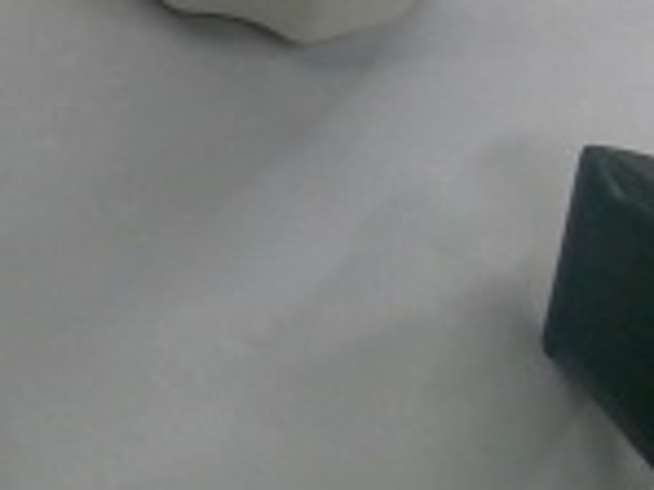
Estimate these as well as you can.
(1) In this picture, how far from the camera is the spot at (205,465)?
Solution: About 97 mm.
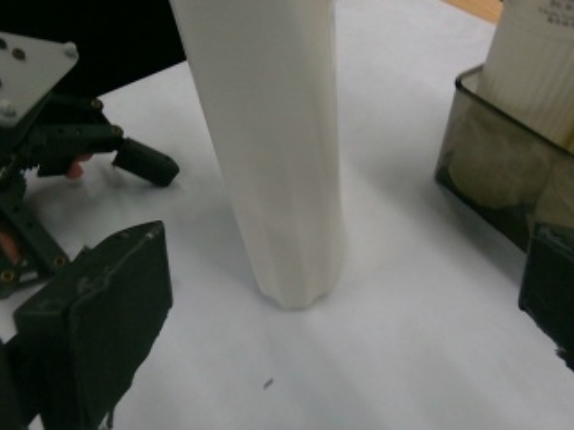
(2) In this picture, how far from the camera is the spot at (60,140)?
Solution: About 238 mm.
